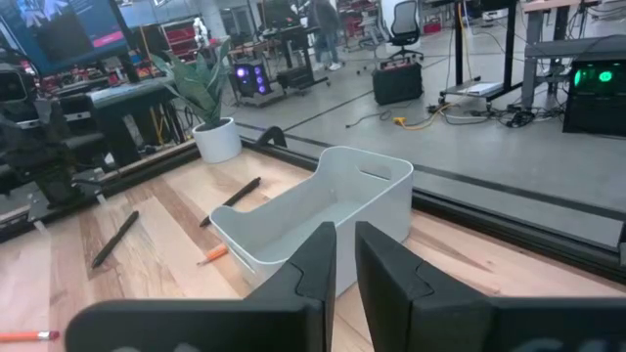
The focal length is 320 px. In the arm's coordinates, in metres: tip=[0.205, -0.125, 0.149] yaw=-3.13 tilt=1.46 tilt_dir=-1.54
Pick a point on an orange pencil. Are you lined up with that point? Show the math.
Orange pencil: at (31, 335)
Going straight down, the gripper lands: below the image
Error right in the image ≈ -0.351 m
Error up in the image ≈ 0.135 m
Image right, in the arm's axes = (cos(yaw), sin(yaw)) = (cos(-3.13), sin(-3.13)) = (-1.000, -0.012)
Image up, in the arm's axes = (-sin(yaw), cos(yaw)) = (0.012, -1.000)
Move = error right · image right + error up · image up = -0.351 · (-1.000, -0.012) + 0.135 · (0.012, -1.000) = (0.353, -0.131) m
Goal = tip + move = (0.205, -0.125) + (0.353, -0.131) = (0.558, -0.256) m
Length of the move = √(0.353² + (-0.131)²) = 0.377 m
Lined up (within 0.02 m)? 0.377 ≥ 0.02, so no
